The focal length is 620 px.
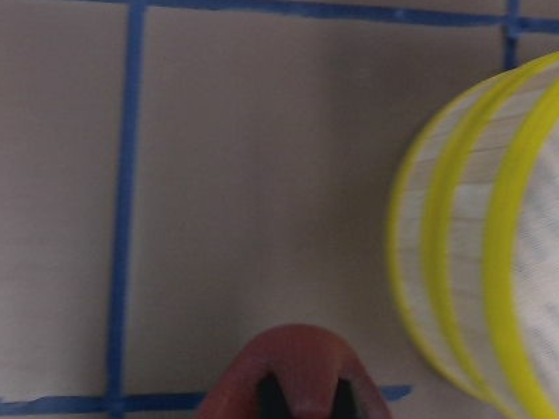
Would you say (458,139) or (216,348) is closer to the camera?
(458,139)

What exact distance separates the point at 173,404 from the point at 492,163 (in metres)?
0.23

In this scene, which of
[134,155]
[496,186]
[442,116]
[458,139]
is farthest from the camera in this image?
[442,116]

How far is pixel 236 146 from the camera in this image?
38.4 centimetres

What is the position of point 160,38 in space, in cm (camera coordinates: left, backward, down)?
(7.2, -37.5, -10.4)

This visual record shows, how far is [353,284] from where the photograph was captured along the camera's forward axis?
39.9 centimetres

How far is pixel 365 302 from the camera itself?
400mm

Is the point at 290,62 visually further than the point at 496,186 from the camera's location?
Yes

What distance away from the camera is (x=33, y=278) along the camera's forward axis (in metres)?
0.36

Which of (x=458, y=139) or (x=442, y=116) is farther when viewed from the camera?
(x=442, y=116)

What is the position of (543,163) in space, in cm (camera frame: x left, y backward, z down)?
(-13.5, -32.4, -2.3)

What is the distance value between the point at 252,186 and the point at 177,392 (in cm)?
13.2

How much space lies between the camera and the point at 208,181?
1.248 feet

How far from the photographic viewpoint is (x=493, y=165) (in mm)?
300

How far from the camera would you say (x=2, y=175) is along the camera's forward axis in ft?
1.17

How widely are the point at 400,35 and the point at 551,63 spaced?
0.340 ft

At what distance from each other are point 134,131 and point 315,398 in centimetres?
25.9

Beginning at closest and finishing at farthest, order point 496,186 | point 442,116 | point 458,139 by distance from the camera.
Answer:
point 496,186
point 458,139
point 442,116

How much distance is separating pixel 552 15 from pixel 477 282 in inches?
8.98

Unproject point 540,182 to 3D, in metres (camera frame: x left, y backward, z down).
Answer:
(-0.133, -0.324, -0.014)

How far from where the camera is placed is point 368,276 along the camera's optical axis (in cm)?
40.1

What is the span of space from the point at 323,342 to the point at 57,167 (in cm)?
24.2

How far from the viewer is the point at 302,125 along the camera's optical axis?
1.288ft
